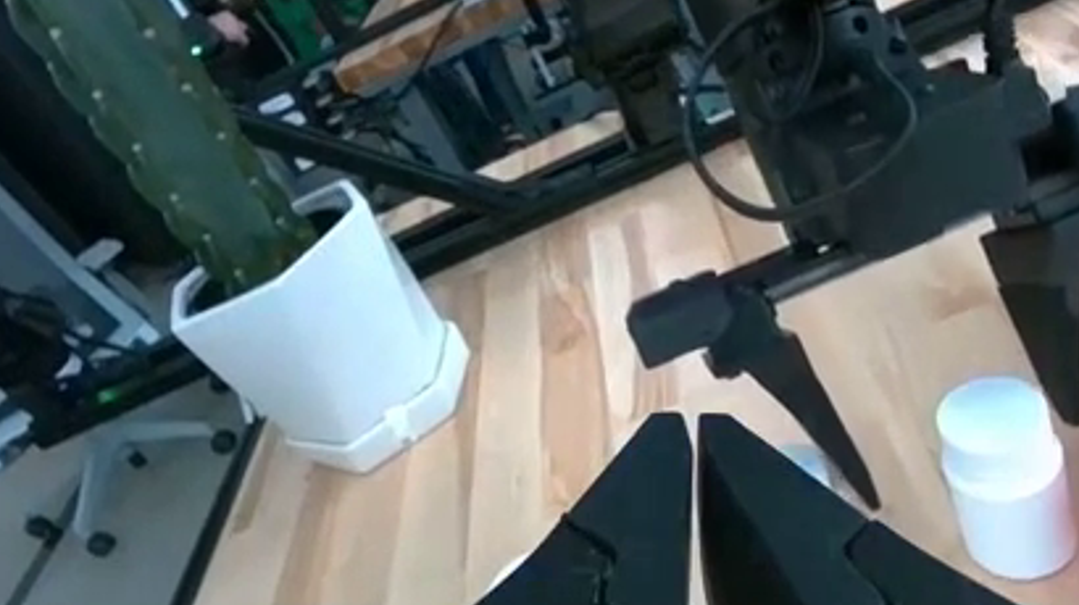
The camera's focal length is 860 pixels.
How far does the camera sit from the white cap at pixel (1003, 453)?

0.281 metres

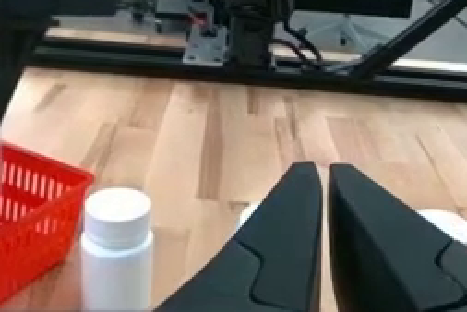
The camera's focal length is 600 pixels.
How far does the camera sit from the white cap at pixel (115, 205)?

0.330 metres

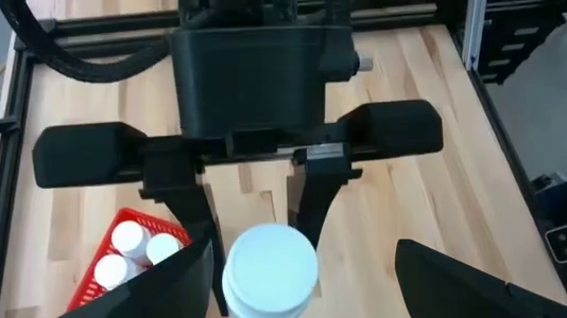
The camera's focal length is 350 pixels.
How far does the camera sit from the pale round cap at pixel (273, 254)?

0.134 metres

